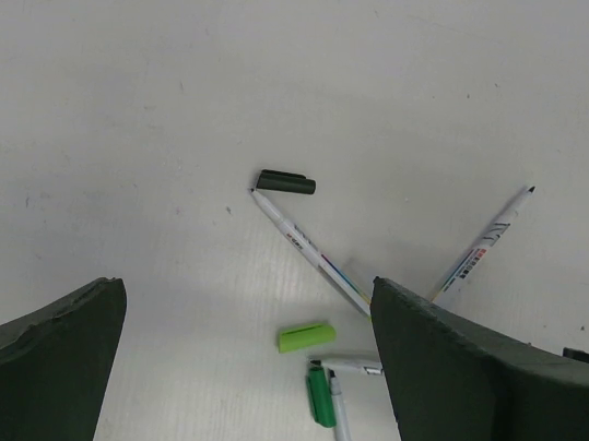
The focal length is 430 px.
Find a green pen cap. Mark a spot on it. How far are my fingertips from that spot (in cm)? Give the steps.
Where the fingertips would meet: pixel (245, 287), depth ≈ 14.9 cm
Green pen cap: pixel (318, 389), depth ≈ 30.0 cm
Forward = object depth - fingertip depth = 30.0 - 14.9 = 15.1 cm
Right of the fingertips ≈ 5.1 cm
Down from the fingertips ≈ 9.0 cm
Straight-line distance = sqrt(forward^2 + right^2 + down^2) = sqrt(15.1^2 + 5.1^2 + 9.0^2) = 18.3 cm
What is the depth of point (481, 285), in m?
0.331
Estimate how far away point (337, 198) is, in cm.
31.3
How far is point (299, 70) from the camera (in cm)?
31.0
